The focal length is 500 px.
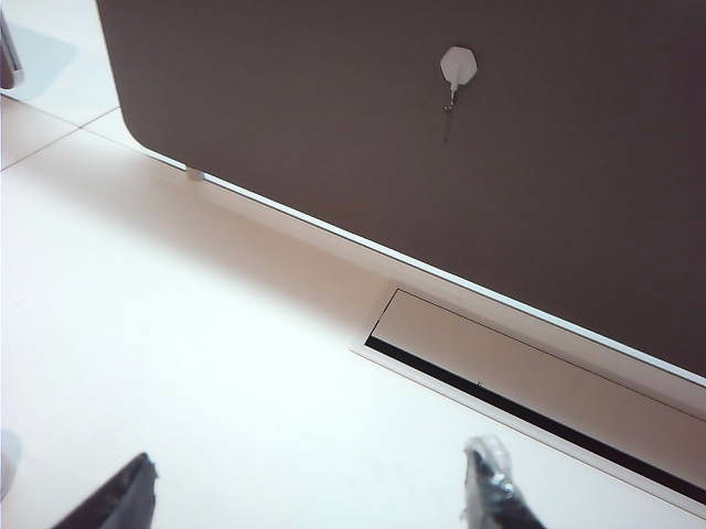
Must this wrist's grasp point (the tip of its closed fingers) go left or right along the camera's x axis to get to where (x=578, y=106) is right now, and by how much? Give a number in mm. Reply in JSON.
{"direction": "right", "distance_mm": 185}

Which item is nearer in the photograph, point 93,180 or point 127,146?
point 93,180

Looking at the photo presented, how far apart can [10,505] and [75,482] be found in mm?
46

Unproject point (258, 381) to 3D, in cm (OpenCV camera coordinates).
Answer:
(-9.6, 11.3, 47.8)

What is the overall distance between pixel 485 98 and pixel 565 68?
67 mm

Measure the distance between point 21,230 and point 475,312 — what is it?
1.731ft

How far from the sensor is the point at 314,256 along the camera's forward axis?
0.608 m

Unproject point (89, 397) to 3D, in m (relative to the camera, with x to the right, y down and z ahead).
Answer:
(-0.239, 0.119, 0.447)

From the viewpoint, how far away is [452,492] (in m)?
0.430

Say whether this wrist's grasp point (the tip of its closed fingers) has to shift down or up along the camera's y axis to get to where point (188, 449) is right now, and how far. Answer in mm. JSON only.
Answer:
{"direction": "down", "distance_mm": 120}

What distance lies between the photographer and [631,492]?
450mm

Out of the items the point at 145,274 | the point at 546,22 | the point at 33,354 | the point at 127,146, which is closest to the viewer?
the point at 546,22

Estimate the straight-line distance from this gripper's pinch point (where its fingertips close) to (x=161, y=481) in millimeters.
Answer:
370

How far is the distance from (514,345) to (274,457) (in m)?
0.281

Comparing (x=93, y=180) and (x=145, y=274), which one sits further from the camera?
(x=93, y=180)

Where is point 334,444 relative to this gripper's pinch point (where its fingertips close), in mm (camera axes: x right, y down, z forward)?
(-13, 124, 349)

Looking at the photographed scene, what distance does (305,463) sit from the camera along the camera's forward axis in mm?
430

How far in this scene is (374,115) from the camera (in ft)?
1.613

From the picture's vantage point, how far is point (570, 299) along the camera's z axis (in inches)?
20.87

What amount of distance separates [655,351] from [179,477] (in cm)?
47.7

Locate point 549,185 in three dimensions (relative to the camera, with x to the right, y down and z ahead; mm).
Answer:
(173, -70, 458)

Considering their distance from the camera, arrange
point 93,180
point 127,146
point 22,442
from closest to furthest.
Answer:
point 22,442 < point 93,180 < point 127,146

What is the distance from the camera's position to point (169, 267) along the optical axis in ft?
1.854

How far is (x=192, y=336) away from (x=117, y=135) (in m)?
0.388

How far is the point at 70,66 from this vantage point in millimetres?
852

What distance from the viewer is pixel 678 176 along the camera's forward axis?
1.329ft

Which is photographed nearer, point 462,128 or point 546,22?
point 546,22
